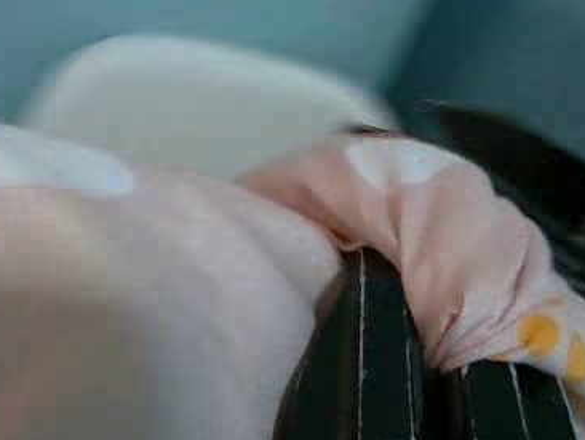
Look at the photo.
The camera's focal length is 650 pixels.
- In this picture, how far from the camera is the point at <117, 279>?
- I'd estimate 77 millimetres.
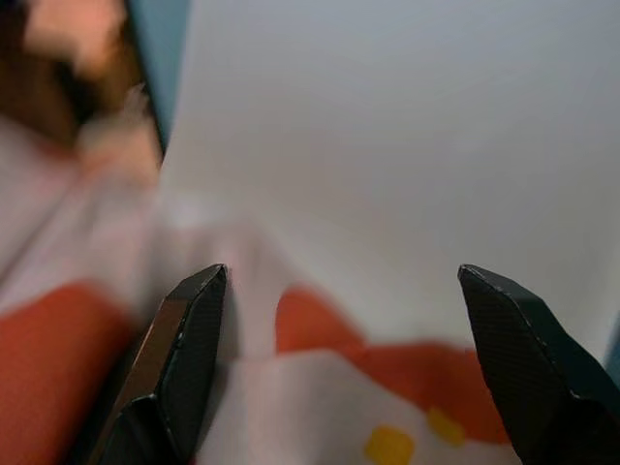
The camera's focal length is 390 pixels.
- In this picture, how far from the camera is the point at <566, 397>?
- I'd estimate 67 millimetres.
